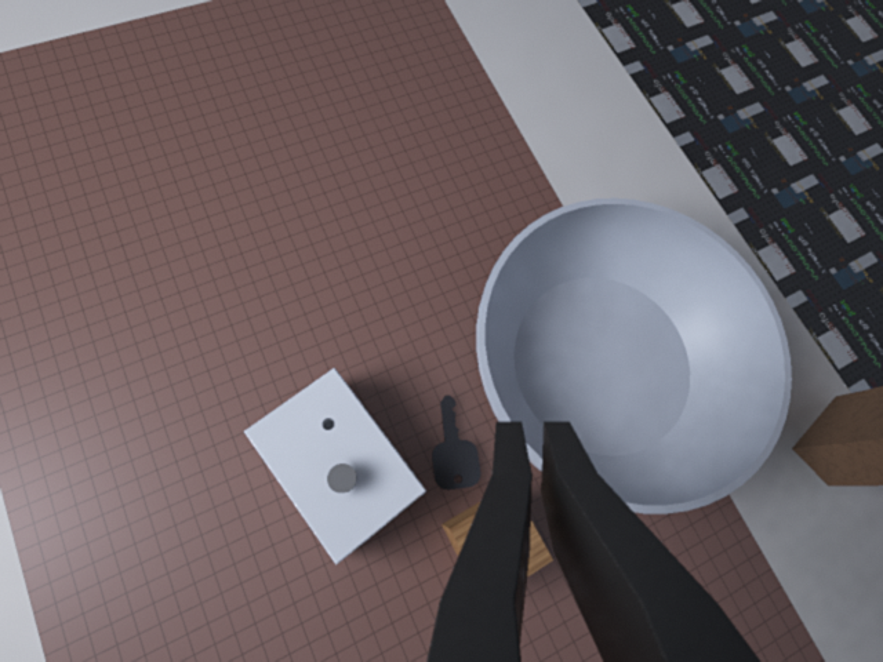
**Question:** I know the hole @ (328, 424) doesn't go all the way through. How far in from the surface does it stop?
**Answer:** 0.7 cm

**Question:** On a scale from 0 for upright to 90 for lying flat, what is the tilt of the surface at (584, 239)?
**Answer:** 33°

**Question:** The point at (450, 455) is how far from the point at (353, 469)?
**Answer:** 5.6 cm

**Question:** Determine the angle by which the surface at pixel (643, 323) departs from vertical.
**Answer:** 90°

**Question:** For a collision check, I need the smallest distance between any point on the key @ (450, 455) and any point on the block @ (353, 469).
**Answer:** 0.8 cm

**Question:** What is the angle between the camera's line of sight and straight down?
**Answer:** 18°

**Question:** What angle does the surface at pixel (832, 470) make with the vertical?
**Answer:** 0°

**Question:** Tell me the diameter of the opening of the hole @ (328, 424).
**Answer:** 0.5 cm

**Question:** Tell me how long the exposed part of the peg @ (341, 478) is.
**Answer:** 0.8 cm

